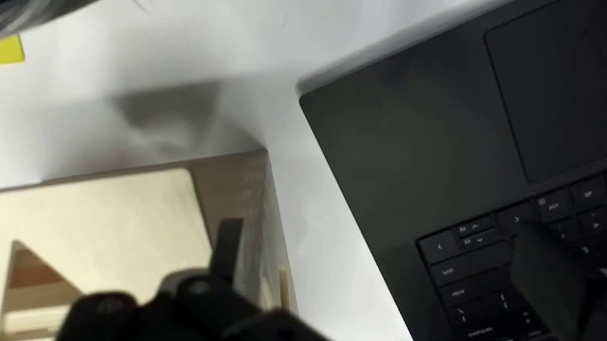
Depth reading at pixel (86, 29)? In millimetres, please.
253 millimetres.

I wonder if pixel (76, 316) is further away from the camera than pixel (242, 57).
No.

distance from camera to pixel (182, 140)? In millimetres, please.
278 millimetres.

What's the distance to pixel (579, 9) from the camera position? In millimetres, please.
249 millimetres.

